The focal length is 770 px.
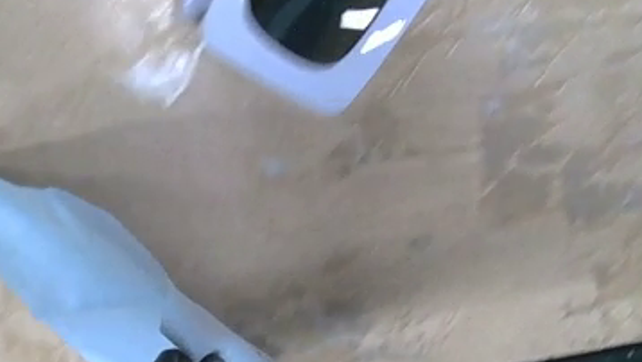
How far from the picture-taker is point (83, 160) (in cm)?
21.6

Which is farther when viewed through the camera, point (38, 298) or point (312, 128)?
point (312, 128)

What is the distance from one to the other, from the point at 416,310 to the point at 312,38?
0.137 meters

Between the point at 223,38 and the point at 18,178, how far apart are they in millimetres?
72

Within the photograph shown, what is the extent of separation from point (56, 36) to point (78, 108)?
2.1 cm

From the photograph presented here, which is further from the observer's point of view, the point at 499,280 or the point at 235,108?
the point at 499,280

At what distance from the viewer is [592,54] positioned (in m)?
0.266

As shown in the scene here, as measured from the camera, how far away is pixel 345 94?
8.09 inches

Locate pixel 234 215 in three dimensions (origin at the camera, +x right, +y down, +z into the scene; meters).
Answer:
(-0.028, 0.011, 0.245)

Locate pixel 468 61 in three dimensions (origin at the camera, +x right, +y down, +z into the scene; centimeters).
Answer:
(4.5, -3.7, 24.9)

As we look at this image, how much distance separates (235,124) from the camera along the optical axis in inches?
9.02

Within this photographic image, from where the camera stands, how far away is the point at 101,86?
20.7 centimetres

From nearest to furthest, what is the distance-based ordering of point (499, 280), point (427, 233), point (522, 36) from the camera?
point (522, 36) → point (427, 233) → point (499, 280)

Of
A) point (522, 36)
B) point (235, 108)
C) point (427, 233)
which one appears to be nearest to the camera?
point (235, 108)

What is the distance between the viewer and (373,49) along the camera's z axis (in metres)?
0.201

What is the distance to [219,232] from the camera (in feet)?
0.805

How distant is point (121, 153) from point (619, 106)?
0.569ft

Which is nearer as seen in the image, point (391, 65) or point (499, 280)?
point (391, 65)

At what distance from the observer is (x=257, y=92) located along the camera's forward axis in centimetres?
22.6

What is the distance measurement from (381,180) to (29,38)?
0.396ft

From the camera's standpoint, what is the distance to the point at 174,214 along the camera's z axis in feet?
0.775

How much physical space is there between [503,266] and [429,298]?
0.031m

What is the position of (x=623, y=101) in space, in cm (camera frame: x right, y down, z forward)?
(10.3, -2.7, 28.2)
